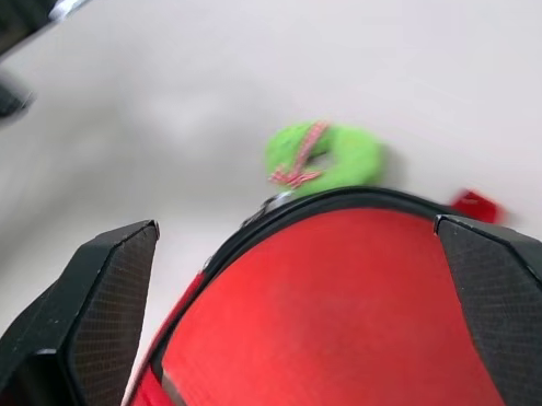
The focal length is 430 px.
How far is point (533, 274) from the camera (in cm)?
7.0
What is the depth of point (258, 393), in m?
0.184
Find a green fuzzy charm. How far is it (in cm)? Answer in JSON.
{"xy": [352, 152], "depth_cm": 25.2}
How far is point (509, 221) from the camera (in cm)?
20.7
